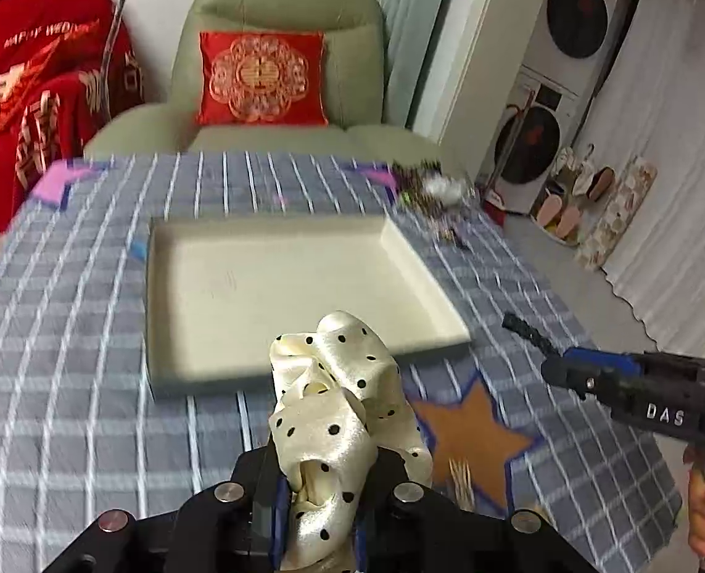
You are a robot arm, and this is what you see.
Length of the straight line joining pixel (567, 66) and pixel (525, 480)? Give it in millimetres. Roughly is fine.
2175 millimeters

distance from camera to pixel (27, 494)? Give it in millimetres. Roughly is fine.
160 millimeters

From where this photo was taken, how far away is pixel (525, 480)? Give it in millimetres. Roughly is fine.
281 millimeters

